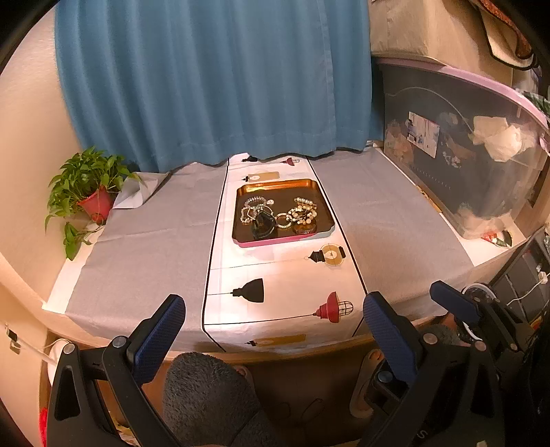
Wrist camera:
Given the surface at (x=359, y=274) and the surface at (x=236, y=243), the farther one from the lens is the surface at (x=236, y=243).
Of the surface at (x=335, y=73) and the surface at (x=274, y=262), the one nearer the lens is the surface at (x=274, y=262).
The scene depth at the surface at (x=434, y=273) is 37.4 centimeters.
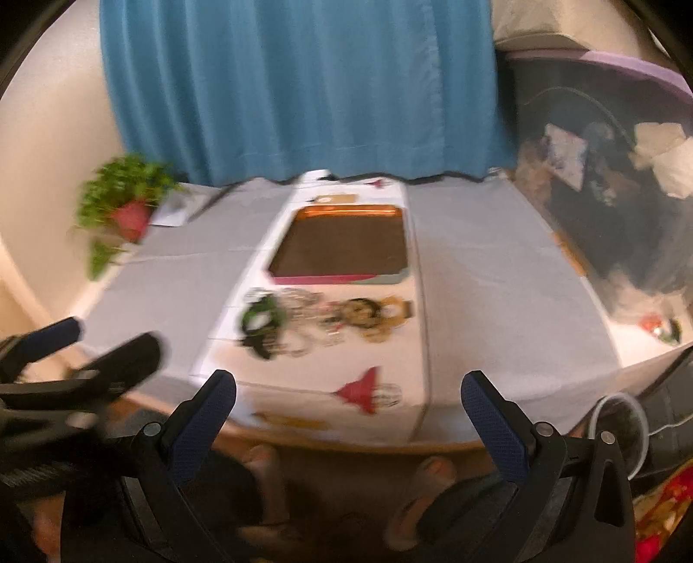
Given the surface at (x=294, y=198) and the surface at (x=322, y=383), the farther one from the lens is the surface at (x=294, y=198).
Of the surface at (x=221, y=311) and the surface at (x=344, y=483), the one nearer the lens is the surface at (x=221, y=311).
The scene depth at the surface at (x=531, y=176) is 54.2 centimeters.
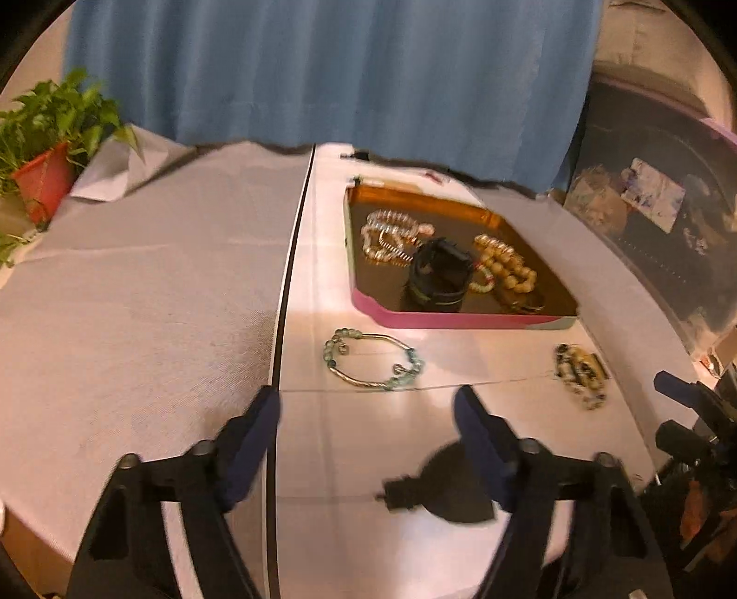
Given the surface at (x=545, y=524) and the surface at (x=317, y=329), the farther one from the lens is the surface at (x=317, y=329).
Of the surface at (x=205, y=345) and the surface at (x=568, y=238), the one nearer the lens is the surface at (x=205, y=345).
The scene depth at the surface at (x=289, y=146) is 50.0 centimeters.
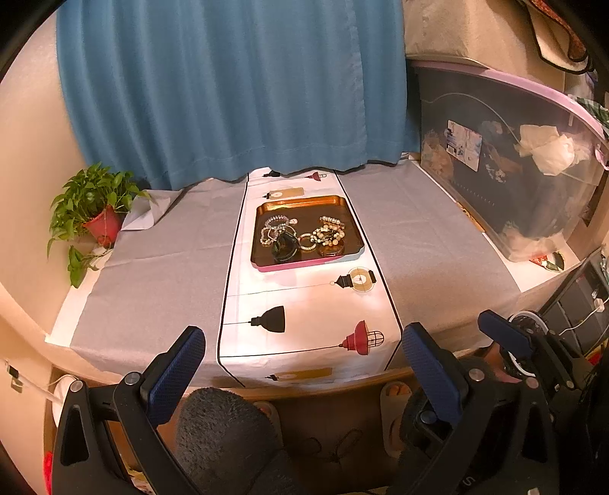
Given the surface at (x=372, y=425) and the surface at (x=475, y=222), the farther one from the lens is the surface at (x=372, y=425).
Of the surface at (x=226, y=130) and the surface at (x=326, y=363), the one nearer the lens is the surface at (x=326, y=363).
The scene depth at the surface at (x=124, y=311) is 44.8 centimeters.
